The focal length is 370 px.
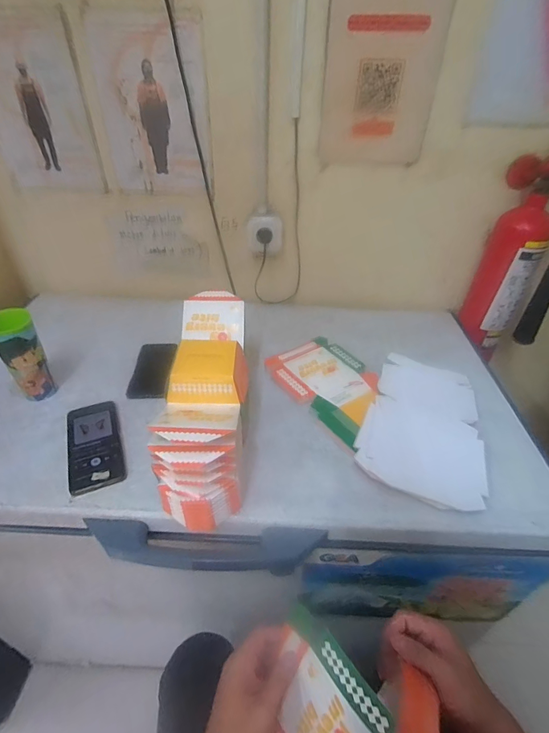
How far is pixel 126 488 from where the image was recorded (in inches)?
22.13

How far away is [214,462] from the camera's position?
450 millimetres

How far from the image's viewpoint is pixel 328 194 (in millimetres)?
859

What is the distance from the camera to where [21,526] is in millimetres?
542

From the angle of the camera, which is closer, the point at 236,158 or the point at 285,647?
the point at 285,647

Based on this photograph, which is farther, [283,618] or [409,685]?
[283,618]

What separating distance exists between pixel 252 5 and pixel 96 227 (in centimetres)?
55.1

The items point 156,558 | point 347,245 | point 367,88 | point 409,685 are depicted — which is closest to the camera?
point 409,685

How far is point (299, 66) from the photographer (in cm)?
71.0

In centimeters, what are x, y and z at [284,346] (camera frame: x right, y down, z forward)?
(2.3, -4.5, 85.7)

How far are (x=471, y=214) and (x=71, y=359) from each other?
946 millimetres

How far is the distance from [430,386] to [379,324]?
0.269m

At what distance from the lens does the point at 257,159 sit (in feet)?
2.667

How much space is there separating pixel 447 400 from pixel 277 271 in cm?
50.5

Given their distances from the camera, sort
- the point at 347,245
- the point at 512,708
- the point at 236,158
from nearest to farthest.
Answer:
1. the point at 236,158
2. the point at 347,245
3. the point at 512,708

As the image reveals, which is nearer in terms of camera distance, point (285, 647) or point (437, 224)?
point (285, 647)

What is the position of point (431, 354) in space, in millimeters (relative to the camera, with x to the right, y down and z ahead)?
(346, -26, 822)

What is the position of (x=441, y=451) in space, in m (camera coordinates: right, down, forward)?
(0.265, 0.135, 0.596)

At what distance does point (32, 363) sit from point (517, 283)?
0.992 metres

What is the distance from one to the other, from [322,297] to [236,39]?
1.817 feet

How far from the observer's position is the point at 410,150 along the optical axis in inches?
31.10

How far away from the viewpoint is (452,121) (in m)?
0.752

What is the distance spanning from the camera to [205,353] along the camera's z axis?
0.576 metres
